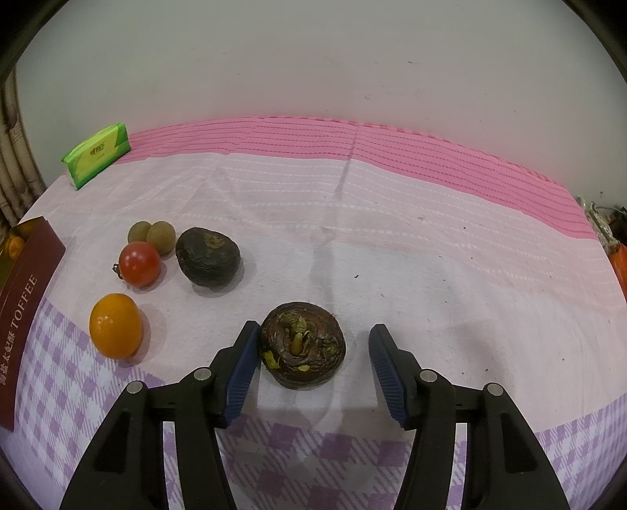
**Next: depth of pixel 130,121 minus depth of pixel 163,306. Round it. Write numbers in words.**
nine inches

**What's the distance from my viewpoint to pixel 484,190? Round it. Write numbers in words.**
nine inches

**Distance of pixel 154,219 from the lens? Round it. Write numbers in words.**
seven inches

**Am I right that pixel 232,87 is closer to the camera than pixel 125,318, or not?**
no

**If I'm looking through this camera, how far away is pixel 307,231? Round it. Write numbers in words.**
seven inches

**Tell me the distance between pixel 154,219 and pixel 307,231. Round it. Write numbers in words.**
six inches

